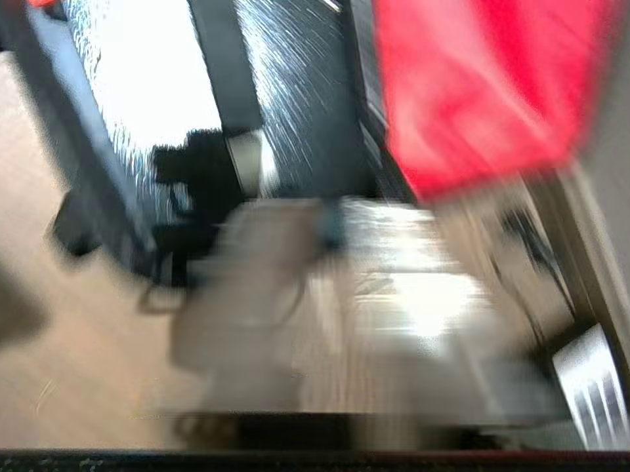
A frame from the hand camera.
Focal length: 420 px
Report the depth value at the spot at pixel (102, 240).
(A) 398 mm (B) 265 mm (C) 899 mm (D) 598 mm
B
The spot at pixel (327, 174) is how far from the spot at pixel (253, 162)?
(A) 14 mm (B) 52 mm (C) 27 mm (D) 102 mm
B
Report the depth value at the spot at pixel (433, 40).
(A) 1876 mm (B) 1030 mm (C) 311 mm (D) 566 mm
C
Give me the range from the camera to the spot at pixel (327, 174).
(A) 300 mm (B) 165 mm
A
